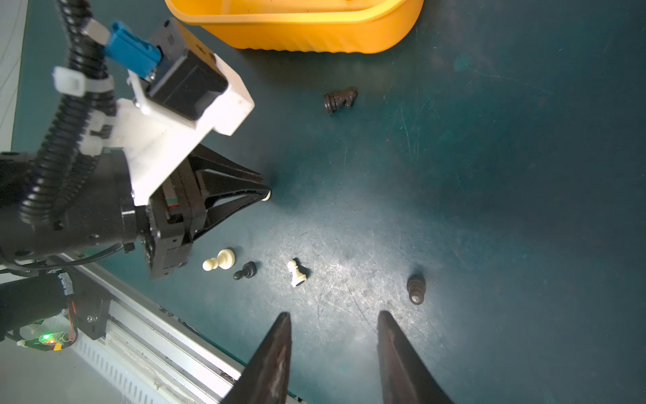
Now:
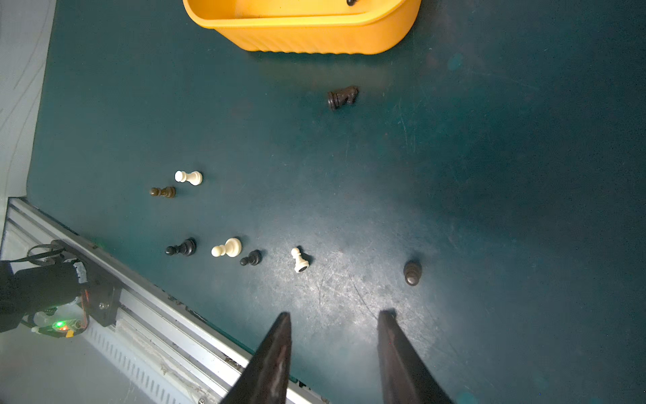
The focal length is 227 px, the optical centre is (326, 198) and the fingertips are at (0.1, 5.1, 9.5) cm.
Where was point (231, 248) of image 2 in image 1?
[224, 260]
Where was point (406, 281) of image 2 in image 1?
[410, 298]
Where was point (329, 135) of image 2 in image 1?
[326, 140]
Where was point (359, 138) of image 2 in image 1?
[359, 144]
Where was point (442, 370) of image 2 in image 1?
[448, 388]
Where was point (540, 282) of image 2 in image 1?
[551, 299]
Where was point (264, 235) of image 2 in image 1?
[259, 246]
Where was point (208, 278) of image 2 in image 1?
[201, 290]
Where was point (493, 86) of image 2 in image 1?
[502, 89]
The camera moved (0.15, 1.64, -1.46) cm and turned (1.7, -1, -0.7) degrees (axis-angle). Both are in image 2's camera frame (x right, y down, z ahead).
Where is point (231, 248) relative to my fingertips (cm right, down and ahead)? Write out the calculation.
Match in image 1: (224, 260)
Lens distortion: small, but non-square pixels can throw off triangulation
Depth by eye ~ 27.6 cm
Right of the camera ~ -11.6 cm
Down from the camera ~ 5.7 cm
Offset = (right, down, depth) - fingertips = (-11.6, 5.7, 27.6) - (0.1, 5.1, 9.5) = (-11.7, 0.6, 18.1) cm
Is that point where the fingertips would close? no
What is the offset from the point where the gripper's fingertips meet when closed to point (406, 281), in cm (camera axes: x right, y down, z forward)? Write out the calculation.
Match in image 1: (410, 298)
Lens distortion: small
With the camera's turn undone = (410, 298) rotated by (-1.7, 1, 0.7) degrees = (414, 308)
Shift in y = 308 - 281 = 27 px
Pixels from centre = 308 - 198 = 110 px
Depth = (focal length * move down - pixels from centre * move ahead) / shift = (227 * 1.64 - 110 * (-1.46)) / 27 = (372.28 - (-160.6)) / 27 = 532.88 / 27 = 19.7 cm
Right of the camera ~ 6.9 cm
Down from the camera ~ 6.7 cm
Offset = (right, down, depth) - fingertips = (6.9, 6.7, 19.7) - (0.1, 5.1, 9.5) = (6.8, 1.6, 10.2) cm
Is that point where the fingertips would close? no
